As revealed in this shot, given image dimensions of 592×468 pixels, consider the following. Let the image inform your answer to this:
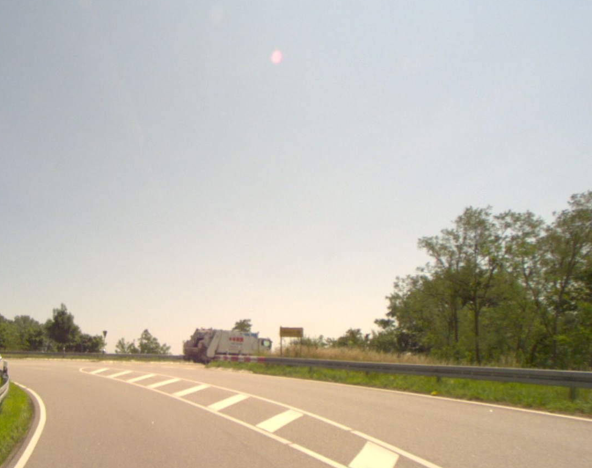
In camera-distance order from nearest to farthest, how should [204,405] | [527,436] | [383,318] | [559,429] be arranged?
[527,436] < [559,429] < [204,405] < [383,318]

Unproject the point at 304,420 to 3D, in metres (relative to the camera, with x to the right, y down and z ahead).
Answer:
(0.18, 3.89, 10.40)

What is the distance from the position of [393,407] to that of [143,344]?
55.9 meters

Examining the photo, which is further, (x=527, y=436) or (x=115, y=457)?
(x=527, y=436)

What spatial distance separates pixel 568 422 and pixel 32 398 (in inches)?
566

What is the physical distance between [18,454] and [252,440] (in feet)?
13.2

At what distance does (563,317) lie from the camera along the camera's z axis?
20.6 m

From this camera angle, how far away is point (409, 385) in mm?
15365

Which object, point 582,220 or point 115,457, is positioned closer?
point 115,457

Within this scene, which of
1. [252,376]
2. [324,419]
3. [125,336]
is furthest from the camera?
[125,336]

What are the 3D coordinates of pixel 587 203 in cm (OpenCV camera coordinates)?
(845, -58, 1854)

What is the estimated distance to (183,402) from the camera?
13.5 metres

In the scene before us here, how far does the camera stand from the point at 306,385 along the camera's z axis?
18.4 m

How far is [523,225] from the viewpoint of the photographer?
25698 millimetres

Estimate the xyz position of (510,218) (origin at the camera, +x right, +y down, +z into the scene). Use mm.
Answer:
(7938, -273, 22937)

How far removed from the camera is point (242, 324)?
2864 inches

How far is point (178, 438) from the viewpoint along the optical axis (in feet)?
27.5

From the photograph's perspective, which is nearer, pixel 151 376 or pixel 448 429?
pixel 448 429

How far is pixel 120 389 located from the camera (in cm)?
1759

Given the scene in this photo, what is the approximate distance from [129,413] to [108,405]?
2044 millimetres

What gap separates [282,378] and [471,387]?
909 cm

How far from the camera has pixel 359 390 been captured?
16.4 m

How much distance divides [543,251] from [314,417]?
13.5 metres
